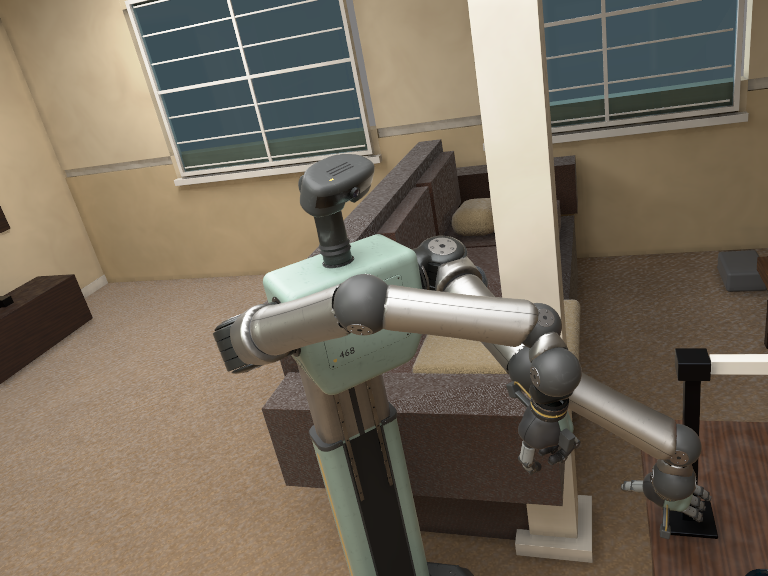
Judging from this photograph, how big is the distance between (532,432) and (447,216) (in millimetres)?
2931

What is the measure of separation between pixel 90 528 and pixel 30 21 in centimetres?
413.9

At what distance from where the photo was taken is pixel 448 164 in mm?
3939

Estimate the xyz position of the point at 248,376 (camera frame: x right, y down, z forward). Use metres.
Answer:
(-0.847, 0.553, 3.887)

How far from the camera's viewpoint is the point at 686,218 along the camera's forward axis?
423.1cm

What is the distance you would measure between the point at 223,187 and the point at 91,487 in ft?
8.959

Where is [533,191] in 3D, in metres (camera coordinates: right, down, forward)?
(0.418, -0.270, 1.740)

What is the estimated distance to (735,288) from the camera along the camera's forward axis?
3713 millimetres

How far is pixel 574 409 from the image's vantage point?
1.151 meters

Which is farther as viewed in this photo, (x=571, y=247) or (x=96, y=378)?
(x=96, y=378)

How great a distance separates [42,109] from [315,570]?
15.538 ft

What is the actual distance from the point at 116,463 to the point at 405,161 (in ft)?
7.713

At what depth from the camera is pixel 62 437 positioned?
3640mm

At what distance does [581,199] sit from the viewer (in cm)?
437.4

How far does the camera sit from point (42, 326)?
4758 millimetres

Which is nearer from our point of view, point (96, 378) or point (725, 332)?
point (725, 332)

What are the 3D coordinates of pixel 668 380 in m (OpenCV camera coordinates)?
(1.412, 0.459, 3.088)

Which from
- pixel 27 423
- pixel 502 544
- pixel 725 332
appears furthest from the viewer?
pixel 27 423

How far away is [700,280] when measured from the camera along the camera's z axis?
3.939 meters

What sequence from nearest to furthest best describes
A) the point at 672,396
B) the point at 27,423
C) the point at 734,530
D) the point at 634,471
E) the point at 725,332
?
1. the point at 734,530
2. the point at 634,471
3. the point at 672,396
4. the point at 725,332
5. the point at 27,423

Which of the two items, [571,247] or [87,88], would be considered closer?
[571,247]

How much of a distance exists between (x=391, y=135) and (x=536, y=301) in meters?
2.970

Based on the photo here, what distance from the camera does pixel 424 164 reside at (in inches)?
147.15
